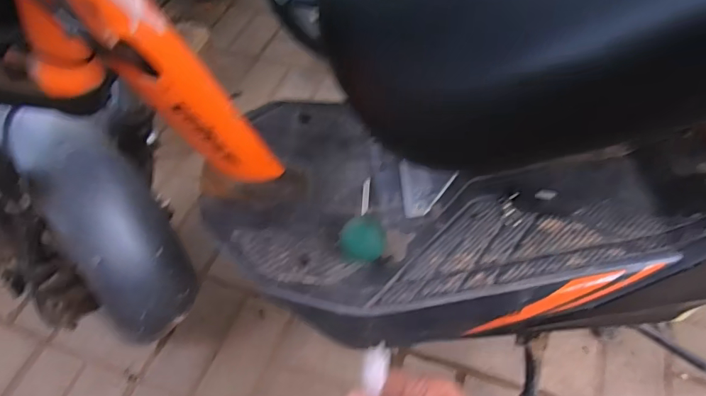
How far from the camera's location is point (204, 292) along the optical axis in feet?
2.639

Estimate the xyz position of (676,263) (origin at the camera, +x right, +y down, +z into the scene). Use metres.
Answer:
(0.305, 0.063, 0.410)

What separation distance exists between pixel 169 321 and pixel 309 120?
0.310 m

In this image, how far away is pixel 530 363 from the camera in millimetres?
559

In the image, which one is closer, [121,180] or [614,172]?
[614,172]

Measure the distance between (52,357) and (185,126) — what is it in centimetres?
59.9

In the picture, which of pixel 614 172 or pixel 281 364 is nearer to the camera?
pixel 614 172

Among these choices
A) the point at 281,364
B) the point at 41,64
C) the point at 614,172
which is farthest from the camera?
the point at 281,364

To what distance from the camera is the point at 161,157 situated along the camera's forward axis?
1011 mm

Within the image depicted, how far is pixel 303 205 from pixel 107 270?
9.40 inches

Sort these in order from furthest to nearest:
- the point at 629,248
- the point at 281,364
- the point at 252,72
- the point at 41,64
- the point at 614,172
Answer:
1. the point at 252,72
2. the point at 281,364
3. the point at 614,172
4. the point at 629,248
5. the point at 41,64

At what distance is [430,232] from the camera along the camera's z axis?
1.560ft

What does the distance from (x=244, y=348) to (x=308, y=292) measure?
1.212ft

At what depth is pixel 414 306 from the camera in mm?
446

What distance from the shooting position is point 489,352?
2.220 ft

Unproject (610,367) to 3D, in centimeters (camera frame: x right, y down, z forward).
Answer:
(40.2, 26.5, 67.2)

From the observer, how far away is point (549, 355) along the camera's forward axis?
69.7cm

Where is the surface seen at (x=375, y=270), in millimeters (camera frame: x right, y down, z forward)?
(24, 77, 465)

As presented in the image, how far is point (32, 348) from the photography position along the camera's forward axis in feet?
2.591

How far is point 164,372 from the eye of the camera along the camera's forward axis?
732 millimetres

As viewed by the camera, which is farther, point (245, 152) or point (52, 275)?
point (52, 275)

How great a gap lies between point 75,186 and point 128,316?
16.2 centimetres

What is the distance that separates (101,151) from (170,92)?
21.3 centimetres
